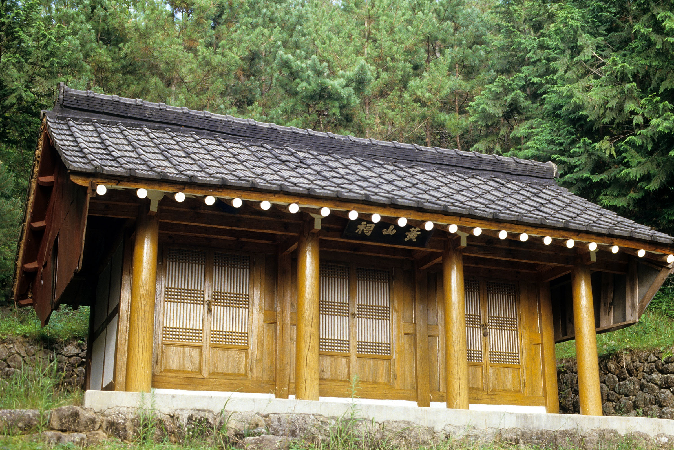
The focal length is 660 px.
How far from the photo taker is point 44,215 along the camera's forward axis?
1061 cm

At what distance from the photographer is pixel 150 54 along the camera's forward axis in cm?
2014

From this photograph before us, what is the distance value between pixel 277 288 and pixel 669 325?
10.4m

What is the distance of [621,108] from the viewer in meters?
17.2

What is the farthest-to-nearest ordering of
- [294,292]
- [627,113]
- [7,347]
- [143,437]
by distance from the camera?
[627,113] > [7,347] > [294,292] > [143,437]

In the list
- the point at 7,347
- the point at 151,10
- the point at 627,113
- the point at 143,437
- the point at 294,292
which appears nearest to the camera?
the point at 143,437

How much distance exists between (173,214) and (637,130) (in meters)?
12.7

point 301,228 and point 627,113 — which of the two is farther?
point 627,113

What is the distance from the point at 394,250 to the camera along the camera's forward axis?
1005 centimetres

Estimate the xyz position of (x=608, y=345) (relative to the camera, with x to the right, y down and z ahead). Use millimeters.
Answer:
(5821, 2590, 14164)

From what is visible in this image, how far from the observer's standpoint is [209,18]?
24.3 meters

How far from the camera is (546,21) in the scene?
22.8 m

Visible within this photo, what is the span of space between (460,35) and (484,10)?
6.01m

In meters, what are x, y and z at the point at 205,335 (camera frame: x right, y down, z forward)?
(-1.76, 1.48, 8.84)

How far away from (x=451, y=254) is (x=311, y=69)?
13202 mm

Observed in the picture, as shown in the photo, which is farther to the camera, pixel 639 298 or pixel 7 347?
pixel 7 347

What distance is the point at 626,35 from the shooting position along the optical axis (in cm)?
1819

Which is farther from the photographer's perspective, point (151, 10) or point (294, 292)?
point (151, 10)

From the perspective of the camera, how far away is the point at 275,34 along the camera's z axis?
23.2 metres

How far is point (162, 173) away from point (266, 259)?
2.67 metres

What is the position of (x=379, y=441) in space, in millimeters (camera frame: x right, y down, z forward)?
(453, 2285, 6973)

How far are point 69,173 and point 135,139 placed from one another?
2102 millimetres

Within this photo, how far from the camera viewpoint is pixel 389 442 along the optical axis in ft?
23.0
